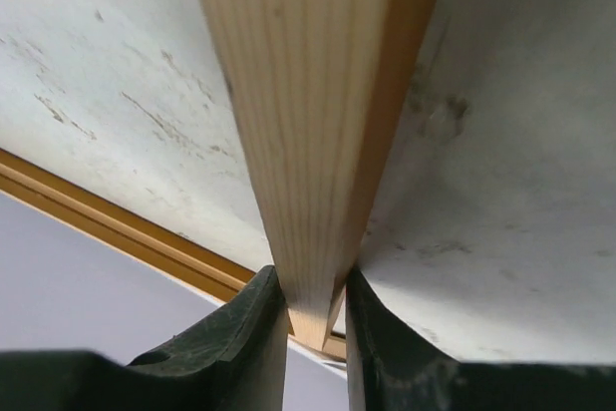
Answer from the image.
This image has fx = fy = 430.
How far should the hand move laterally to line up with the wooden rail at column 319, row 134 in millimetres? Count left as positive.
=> -4
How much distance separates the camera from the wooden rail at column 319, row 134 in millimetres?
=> 57
